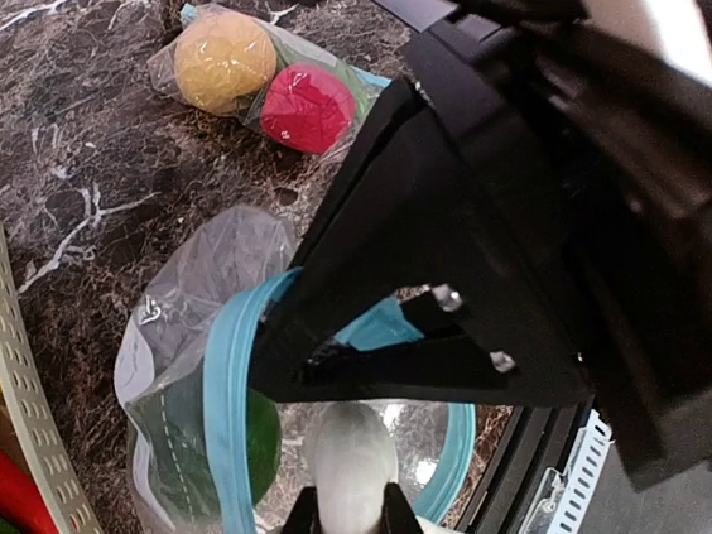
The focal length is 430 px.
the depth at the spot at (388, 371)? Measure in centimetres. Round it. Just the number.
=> 10
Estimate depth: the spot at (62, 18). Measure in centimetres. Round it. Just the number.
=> 29
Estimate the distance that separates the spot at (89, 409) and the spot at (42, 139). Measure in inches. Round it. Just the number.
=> 8
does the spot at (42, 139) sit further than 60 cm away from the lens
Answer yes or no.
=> no
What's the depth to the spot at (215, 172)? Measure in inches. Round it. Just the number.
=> 12
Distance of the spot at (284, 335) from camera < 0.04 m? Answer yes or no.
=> no
